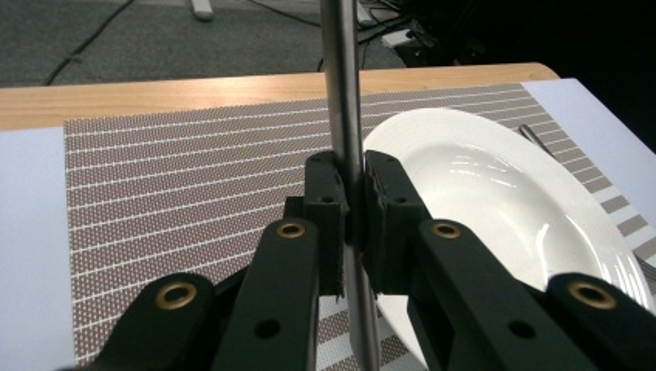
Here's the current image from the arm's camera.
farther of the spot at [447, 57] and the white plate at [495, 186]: The spot at [447, 57]
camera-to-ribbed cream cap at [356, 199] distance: Not in this picture
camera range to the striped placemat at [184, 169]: 21 cm
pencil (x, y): Not found
